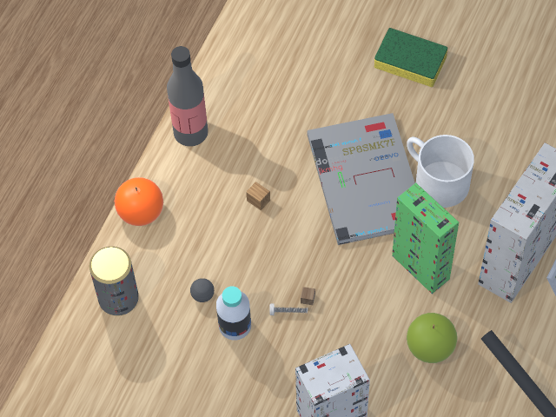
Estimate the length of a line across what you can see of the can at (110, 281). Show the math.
True span ≈ 6.4 cm
Endpoints: (94, 285), (134, 276)
Span in the image = sqrt((134 - 94)^2 + (285 - 276)^2) = 41 px
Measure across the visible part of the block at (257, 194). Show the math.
True span ≈ 4.0 cm
Endpoints: (248, 189), (268, 202)
Span in the image = sqrt((268 - 248)^2 + (202 - 189)^2) = 24 px
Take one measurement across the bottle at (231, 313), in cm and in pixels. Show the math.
True span ≈ 5.1 cm
Endpoints: (217, 315), (250, 311)
Span in the image = sqrt((250 - 217)^2 + (315 - 311)^2) = 33 px
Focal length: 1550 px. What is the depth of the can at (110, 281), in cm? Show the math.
Distance = focal length * true span / span in the image = 1550 * 6.4 / 41 = 242.0 cm
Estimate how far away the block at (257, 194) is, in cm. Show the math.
Distance = focal length * true span / span in the image = 1550 * 4.0 / 24 = 258.3 cm
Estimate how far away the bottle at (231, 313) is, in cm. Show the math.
Distance = focal length * true span / span in the image = 1550 * 5.1 / 33 = 239.5 cm
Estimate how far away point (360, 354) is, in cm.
245.9
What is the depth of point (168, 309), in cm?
250.6
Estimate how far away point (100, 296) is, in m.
2.456
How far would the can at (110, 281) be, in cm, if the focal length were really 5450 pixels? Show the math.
Distance = focal length * true span / span in the image = 5450 * 6.4 / 41 = 850.7 cm
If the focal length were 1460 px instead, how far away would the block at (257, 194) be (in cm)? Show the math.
Distance = focal length * true span / span in the image = 1460 * 4.0 / 24 = 243.3 cm
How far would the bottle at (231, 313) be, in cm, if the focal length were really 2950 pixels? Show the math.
Distance = focal length * true span / span in the image = 2950 * 5.1 / 33 = 455.9 cm
